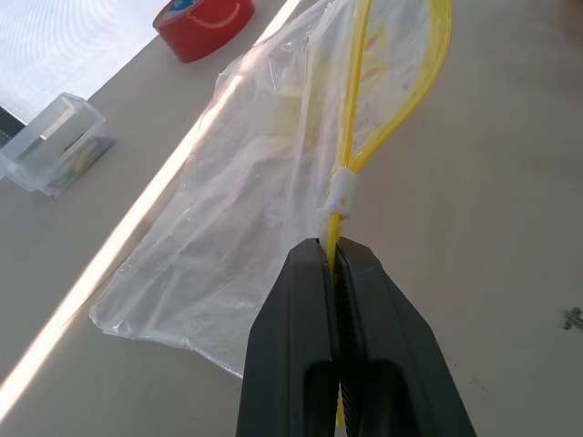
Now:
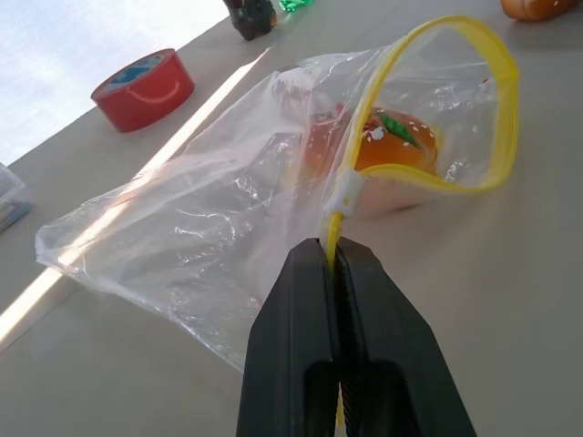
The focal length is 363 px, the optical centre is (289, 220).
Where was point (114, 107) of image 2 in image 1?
[175, 36]
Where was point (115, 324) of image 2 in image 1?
[204, 246]
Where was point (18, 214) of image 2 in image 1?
[101, 149]
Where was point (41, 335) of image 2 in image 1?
[138, 256]
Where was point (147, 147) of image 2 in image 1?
[212, 76]
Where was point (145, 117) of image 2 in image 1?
[207, 45]
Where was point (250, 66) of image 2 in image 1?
out of view
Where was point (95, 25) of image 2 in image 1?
out of view
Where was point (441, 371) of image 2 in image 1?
on the gripper
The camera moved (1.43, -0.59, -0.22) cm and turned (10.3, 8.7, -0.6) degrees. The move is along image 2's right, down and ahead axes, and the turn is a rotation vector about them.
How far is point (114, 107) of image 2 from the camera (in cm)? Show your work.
Same point in image 1: (175, 36)
Lens distortion: small
With the camera's turn undone = (175, 36) rotated by (-10.3, -8.7, 0.6) degrees = (123, 103)
Disparity in x = 123 − 114 = 9 px, too small to triangulate
Depth ≈ 40.7 cm
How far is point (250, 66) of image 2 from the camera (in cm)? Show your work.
Same point in image 1: out of view, so can't triangulate
Depth ≈ 43.7 cm
